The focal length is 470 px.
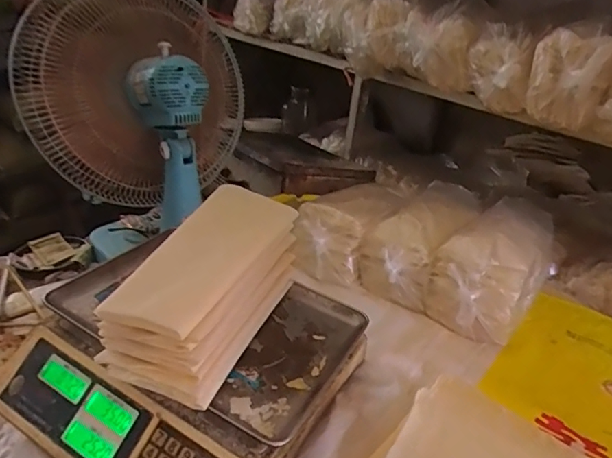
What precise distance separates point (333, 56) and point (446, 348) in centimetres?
77.2

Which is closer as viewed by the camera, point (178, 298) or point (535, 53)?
point (178, 298)

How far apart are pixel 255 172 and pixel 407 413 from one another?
0.622m

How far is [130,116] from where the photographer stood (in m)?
0.821

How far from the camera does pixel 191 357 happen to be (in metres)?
0.433

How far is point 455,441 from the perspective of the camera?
0.552m

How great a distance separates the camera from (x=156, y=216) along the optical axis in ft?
3.090

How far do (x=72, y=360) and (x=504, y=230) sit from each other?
0.646 metres

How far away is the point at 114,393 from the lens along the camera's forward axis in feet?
1.648

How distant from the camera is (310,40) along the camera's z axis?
3.855ft

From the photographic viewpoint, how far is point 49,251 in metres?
0.894

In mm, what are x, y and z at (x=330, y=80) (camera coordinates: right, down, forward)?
(82, -499, 1575)

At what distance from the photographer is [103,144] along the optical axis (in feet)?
2.814

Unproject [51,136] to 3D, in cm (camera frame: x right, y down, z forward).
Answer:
(-41.2, -15.0, 76.1)

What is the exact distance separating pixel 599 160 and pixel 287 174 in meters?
0.832

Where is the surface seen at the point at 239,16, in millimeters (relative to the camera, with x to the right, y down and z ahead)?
(-183, -583, 1284)

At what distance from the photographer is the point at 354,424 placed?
1.899ft

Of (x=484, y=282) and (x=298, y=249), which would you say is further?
(x=298, y=249)

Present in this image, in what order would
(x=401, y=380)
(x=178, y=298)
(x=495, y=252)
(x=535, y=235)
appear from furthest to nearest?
1. (x=535, y=235)
2. (x=495, y=252)
3. (x=401, y=380)
4. (x=178, y=298)

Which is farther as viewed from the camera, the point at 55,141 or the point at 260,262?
the point at 55,141

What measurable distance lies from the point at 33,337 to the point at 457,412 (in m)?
0.521

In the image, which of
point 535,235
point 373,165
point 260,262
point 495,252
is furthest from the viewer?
point 373,165

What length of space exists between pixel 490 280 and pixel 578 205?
576 millimetres
